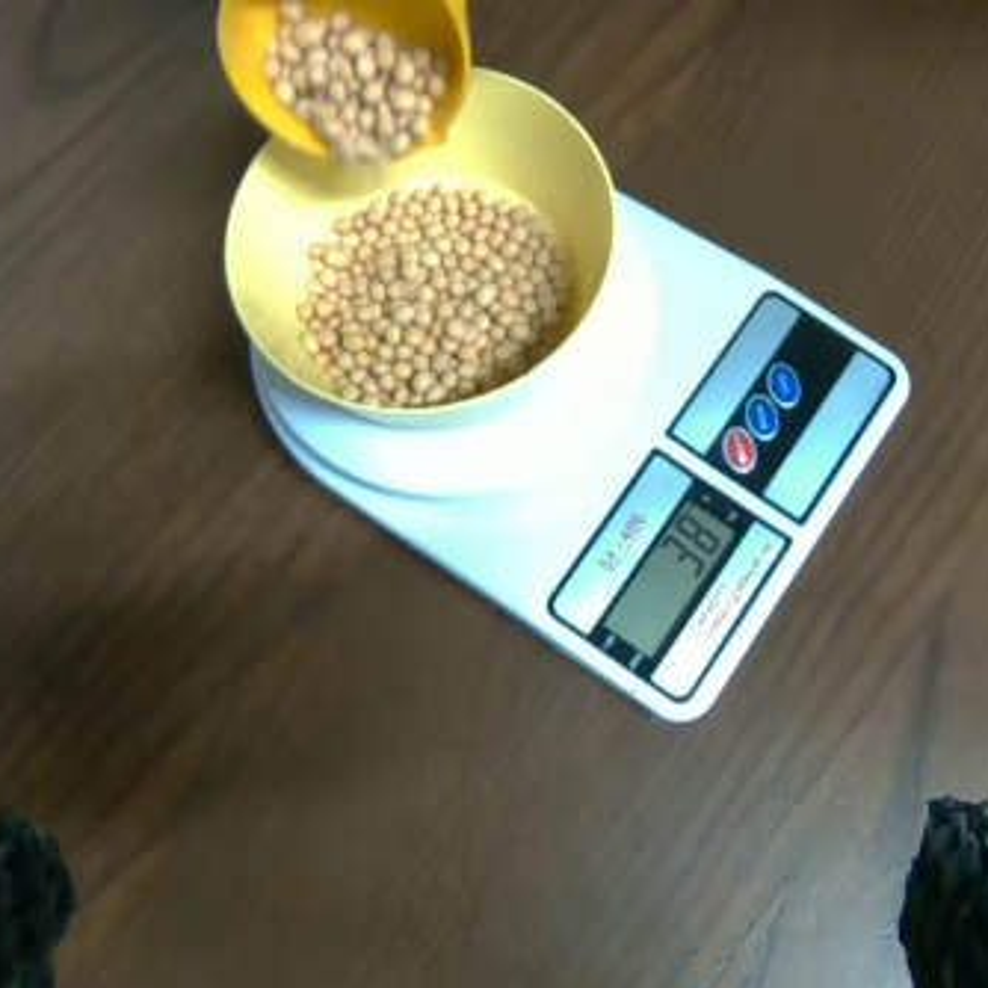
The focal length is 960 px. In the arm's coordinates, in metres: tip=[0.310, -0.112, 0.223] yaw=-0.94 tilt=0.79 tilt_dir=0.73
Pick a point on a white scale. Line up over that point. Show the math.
White scale: at (625, 507)
Where the gripper would land: (557, 866)
Error right in the picture: about 0.025 m
Error up in the picture: about 0.114 m
Picture right, in the arm's axes = (cos(yaw), sin(yaw)) = (cos(-0.94), sin(-0.94)) = (0.590, -0.808)
Picture up, in the arm's axes = (-sin(yaw), cos(yaw)) = (0.808, 0.590)
Move = error right * picture right + error up * picture up = 0.025 * (0.590, -0.808) + 0.114 * (0.808, 0.590) = (0.107, 0.047) m
Target = tip + move = (0.310, -0.112) + (0.107, 0.047) = (0.417, -0.065) m
Distance to move = sqrt(0.107^2 + 0.047^2) = 0.117 m
Lined up before moving (within 0.02 m)? 0.117 >= 0.02, so no
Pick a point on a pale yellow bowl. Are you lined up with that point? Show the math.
Pale yellow bowl: at (516, 152)
Where the gripper would land: (557, 866)
Error right in the picture: about -0.008 m
Error up in the picture: about 0.224 m
Picture right, in the arm's axes = (cos(yaw), sin(yaw)) = (cos(-0.94), sin(-0.94)) = (0.590, -0.808)
Picture up, in the arm's axes = (-sin(yaw), cos(yaw)) = (0.808, 0.590)
Move = error right * picture right + error up * picture up = -0.008 * (0.590, -0.808) + 0.224 * (0.808, 0.590) = (0.176, 0.139) m
Target = tip + move = (0.310, -0.112) + (0.176, 0.139) = (0.486, 0.027) m
Distance to move = sqrt(0.176^2 + 0.139^2) = 0.224 m
Lined up (within 0.02 m)? 0.224 >= 0.02, so no
